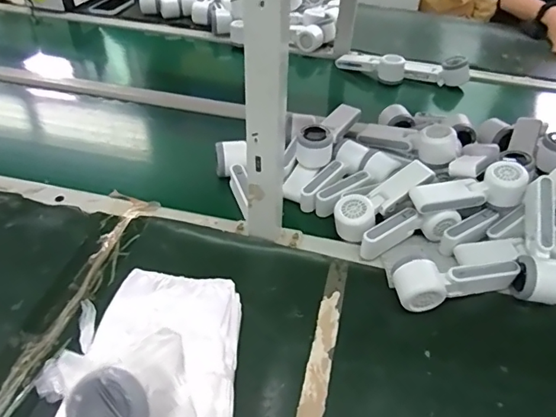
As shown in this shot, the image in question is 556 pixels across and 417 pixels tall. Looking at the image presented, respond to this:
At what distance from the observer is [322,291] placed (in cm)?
61.0

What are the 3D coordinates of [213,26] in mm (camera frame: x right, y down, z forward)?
(-169, -477, 1234)

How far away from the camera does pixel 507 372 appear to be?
541 mm

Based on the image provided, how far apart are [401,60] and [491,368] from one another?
748 millimetres

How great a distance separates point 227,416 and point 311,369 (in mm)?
114

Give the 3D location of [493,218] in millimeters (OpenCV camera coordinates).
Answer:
(317, 14, 674)

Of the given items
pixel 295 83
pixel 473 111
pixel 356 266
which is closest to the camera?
pixel 356 266

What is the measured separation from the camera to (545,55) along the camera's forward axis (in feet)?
4.223

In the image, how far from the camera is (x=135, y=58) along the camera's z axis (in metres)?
2.385

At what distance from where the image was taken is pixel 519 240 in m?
0.645

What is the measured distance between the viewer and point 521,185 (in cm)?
64.5

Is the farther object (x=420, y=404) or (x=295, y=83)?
(x=295, y=83)

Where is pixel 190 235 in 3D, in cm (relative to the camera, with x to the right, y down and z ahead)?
(-12.2, 3.8, 65.6)

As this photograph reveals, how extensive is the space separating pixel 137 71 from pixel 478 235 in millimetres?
2151

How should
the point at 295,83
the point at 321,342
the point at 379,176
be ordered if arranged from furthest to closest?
1. the point at 295,83
2. the point at 379,176
3. the point at 321,342

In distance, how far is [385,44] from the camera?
137.7 centimetres

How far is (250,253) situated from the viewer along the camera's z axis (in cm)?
65.0

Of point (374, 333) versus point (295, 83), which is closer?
point (374, 333)

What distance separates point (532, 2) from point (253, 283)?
1.338 m

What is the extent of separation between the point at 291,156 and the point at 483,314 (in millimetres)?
380

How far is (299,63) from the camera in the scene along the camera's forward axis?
1193 mm

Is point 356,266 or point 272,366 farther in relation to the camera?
point 356,266

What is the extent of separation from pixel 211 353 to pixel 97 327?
135 mm
